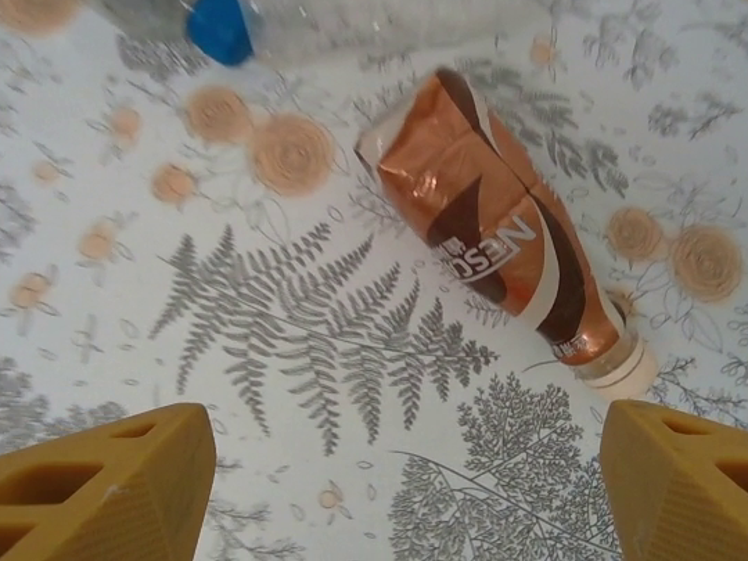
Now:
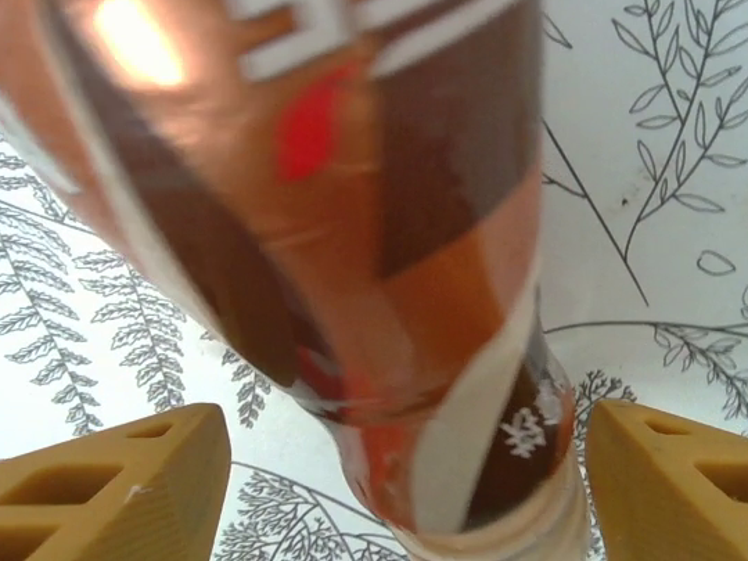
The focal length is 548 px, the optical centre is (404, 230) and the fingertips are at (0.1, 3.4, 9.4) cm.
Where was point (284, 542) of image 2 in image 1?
[424, 500]
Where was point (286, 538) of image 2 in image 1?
[424, 497]
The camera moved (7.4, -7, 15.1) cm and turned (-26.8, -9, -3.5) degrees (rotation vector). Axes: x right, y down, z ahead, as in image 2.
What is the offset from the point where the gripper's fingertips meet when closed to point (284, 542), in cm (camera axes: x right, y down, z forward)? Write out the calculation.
Same point in image 1: (424, 500)
Lens distortion: small
Corrected for the turn = (424, 500) rotated by (26.8, 9, 3.5) degrees = (498, 229)
Disparity in y = 229 − 542 = -313 px
Pixels from centre = 229 − 230 = -1 px
Depth = (focal length × move down − pixels from centre × move ahead) / disparity = (548 × (-7) − (-1) × 15.1) / (-313) = (-3836 − (-15.1)) / (-313) = -3820.9 / (-313) = 12.2 cm
Right of the camera = (x − centre x) × depth / focal length = (284 − 404) × 12.2 / 548 = -2.7 cm
Down from the camera = (y − centre y) × depth / focal length = (542 − 230) × 12.2 / 548 = 6.9 cm
Offset = (right, down, depth) − fingertips = (-2.7, 6.9, 12.2) − (0.1, 3.4, 9.4) = (-2.8, 3.5, 2.8) cm
Between the fingers? no
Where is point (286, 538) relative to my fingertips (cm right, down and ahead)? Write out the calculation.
Same point in image 1: (424, 497)
Lens distortion: small
Corrected for the turn = (424, 497) rotated by (26.8, 9, 3.5) degrees = (499, 227)
Disparity in y = 227 − 538 = -311 px
Pixels from centre = 227 − 230 = -3 px
Depth = (focal length × move down − pixels from centre × move ahead) / disparity = (548 × (-7) − (-3) × 15.1) / (-311) = (-3836 − (-45.3)) / (-311) = -3790.7 / (-311) = 12.2 cm
Right of the camera = (x − centre x) × depth / focal length = (286 − 404) × 12.2 / 548 = -2.6 cm
Down from the camera = (y − centre y) × depth / focal length = (538 − 230) × 12.2 / 548 = 6.9 cm
Offset = (right, down, depth) − fingertips = (-2.6, 6.9, 12.2) − (0.1, 3.4, 9.4) = (-2.7, 3.5, 2.8) cm
Between the fingers? no
